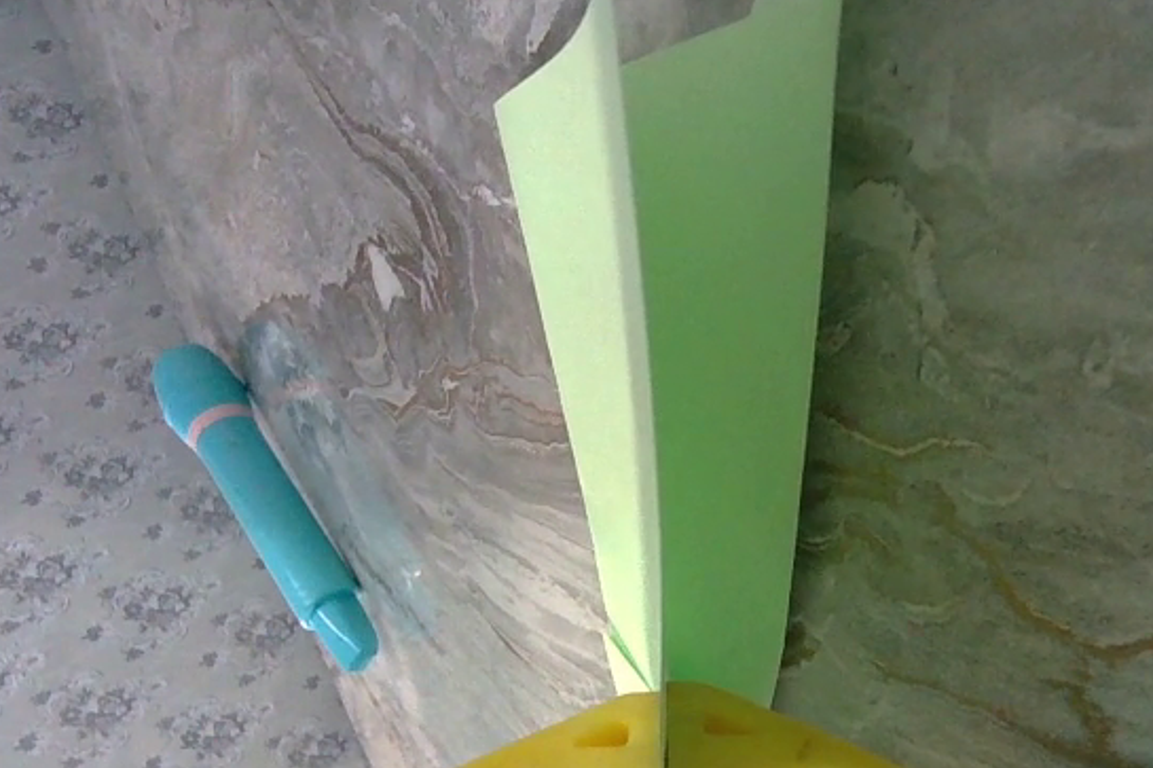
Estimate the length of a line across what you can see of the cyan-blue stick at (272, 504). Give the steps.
Actual size ≈ 3.3 cm
Opposite edges: (241, 525), (295, 489)
Size in pixels = √((295 - 241)² + (525 - 489)²) = 65 px
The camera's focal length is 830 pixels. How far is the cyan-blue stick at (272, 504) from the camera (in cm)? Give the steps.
Distance = focal length × actual size / size in pixels = 830 × 3.3 / 65 = 42.1 cm
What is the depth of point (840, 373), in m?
0.100
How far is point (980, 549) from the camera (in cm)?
9.2
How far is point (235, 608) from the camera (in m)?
0.700
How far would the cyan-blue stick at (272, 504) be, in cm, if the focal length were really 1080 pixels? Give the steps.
Distance = focal length × actual size / size in pixels = 1080 × 3.3 / 65 = 54.8 cm
